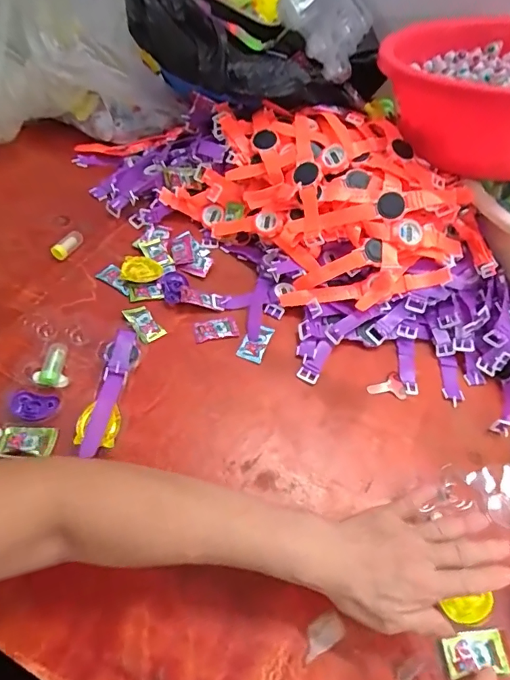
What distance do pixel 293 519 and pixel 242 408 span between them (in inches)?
6.45

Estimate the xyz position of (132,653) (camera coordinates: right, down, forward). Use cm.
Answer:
(-9.8, 25.0, 34.7)

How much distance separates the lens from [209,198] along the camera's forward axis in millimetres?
632

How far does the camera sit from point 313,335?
0.533 metres

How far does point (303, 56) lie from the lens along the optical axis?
24.46 inches

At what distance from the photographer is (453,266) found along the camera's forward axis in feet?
1.785

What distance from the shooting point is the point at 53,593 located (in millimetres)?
363

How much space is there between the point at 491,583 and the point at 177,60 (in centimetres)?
66.7

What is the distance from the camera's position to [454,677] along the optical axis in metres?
0.356

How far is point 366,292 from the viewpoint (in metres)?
0.540

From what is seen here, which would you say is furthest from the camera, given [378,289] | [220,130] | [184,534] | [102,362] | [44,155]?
[44,155]

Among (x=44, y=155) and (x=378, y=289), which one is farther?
(x=44, y=155)

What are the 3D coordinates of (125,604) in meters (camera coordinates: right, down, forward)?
(-0.108, 0.220, 0.364)

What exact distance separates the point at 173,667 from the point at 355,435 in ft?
0.885

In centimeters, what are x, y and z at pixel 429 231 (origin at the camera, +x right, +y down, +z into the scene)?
(21.4, -13.3, 53.5)

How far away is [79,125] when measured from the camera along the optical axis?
2.351ft

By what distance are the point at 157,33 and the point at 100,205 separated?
238 millimetres

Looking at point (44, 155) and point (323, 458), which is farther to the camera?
point (44, 155)

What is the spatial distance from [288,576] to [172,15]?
69.1 centimetres

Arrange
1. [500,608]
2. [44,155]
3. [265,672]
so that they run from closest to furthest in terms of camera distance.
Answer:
[265,672] < [500,608] < [44,155]

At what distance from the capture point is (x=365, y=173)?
0.554 metres

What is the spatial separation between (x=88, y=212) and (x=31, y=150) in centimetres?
17.1

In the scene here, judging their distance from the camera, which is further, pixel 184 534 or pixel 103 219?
pixel 103 219
